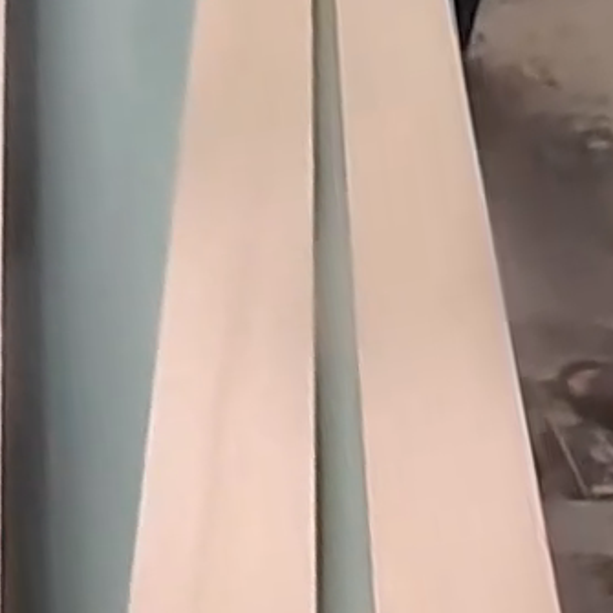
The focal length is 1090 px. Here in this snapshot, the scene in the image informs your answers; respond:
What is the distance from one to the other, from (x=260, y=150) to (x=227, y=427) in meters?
0.275

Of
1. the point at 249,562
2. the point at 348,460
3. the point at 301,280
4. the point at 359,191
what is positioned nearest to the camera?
the point at 249,562

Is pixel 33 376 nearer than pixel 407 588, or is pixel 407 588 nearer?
pixel 407 588

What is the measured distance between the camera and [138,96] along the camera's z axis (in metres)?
1.029

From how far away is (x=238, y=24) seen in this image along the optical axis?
1.010m

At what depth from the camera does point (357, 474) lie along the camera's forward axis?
0.720m

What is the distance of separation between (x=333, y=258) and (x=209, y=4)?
33.1cm

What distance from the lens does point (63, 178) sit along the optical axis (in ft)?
3.067

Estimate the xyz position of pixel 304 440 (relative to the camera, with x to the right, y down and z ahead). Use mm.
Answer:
(-2, 87, 710)

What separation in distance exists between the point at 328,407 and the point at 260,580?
0.150 m

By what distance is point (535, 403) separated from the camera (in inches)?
74.32

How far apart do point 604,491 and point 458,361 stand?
1.165m

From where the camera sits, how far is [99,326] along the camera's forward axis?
827 mm

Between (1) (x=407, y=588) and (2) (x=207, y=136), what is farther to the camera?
(2) (x=207, y=136)

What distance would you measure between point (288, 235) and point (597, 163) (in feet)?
5.001

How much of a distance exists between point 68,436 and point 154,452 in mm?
94

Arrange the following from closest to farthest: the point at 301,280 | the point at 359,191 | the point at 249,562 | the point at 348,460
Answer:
the point at 249,562 < the point at 348,460 < the point at 301,280 < the point at 359,191

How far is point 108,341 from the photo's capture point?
0.818 m

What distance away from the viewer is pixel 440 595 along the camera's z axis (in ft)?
2.158

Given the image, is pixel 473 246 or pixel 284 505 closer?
pixel 284 505

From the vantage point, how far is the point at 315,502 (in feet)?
2.266

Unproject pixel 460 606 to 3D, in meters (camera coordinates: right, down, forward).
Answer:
(0.090, 0.178, 0.651)

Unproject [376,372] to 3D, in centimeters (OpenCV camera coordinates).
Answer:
(4.8, 4.6, 76.8)
